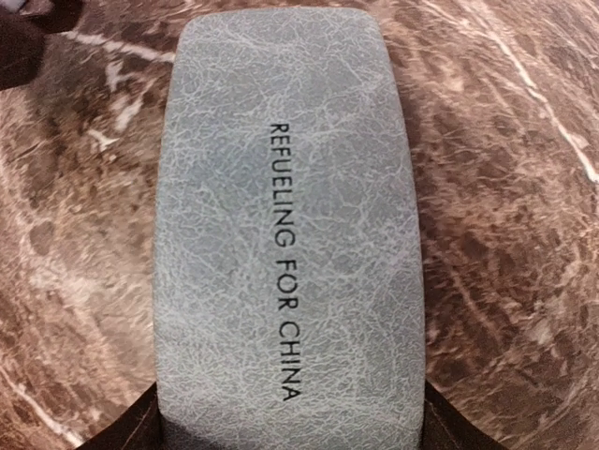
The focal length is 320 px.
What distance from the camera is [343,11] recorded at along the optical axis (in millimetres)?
86

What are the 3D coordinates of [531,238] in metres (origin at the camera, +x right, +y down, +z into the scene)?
(0.096, 0.005, 0.104)

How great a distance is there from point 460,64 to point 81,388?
8.39 inches

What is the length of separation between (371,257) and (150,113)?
105 millimetres

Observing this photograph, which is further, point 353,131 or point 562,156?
point 562,156

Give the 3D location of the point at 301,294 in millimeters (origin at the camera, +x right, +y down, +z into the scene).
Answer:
(2, 15, 70)

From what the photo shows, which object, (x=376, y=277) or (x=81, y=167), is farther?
(x=81, y=167)

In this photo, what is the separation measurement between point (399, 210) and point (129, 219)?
94 millimetres

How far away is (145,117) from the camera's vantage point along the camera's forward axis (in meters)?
0.12

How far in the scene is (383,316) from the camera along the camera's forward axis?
6.8 cm

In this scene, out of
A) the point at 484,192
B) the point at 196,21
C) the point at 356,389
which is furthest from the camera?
the point at 484,192

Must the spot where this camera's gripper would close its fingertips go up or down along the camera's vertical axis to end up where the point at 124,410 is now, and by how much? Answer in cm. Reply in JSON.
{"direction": "down", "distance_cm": 1.8}

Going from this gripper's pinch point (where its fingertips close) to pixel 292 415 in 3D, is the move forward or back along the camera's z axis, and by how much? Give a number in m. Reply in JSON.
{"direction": "back", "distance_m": 0.030}

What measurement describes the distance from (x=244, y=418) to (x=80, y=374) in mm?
83

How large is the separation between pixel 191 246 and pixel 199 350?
24 mm

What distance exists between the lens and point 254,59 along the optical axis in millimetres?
82

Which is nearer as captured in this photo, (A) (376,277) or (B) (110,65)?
(A) (376,277)

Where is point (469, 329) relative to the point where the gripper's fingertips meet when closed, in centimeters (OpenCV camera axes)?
(6.3, -1.5, 0.5)

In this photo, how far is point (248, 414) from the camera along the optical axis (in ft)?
0.21

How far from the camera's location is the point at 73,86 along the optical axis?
0.413 ft

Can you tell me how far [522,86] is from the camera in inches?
4.60

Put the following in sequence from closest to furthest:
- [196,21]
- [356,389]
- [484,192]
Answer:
[356,389] < [196,21] < [484,192]

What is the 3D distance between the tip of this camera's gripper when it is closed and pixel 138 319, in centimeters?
5.9

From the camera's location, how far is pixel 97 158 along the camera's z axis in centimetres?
11.7

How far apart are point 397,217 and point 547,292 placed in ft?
0.29

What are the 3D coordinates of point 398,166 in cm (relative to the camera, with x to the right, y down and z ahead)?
(2.7, -1.5, 7.6)

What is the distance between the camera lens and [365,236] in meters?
0.07
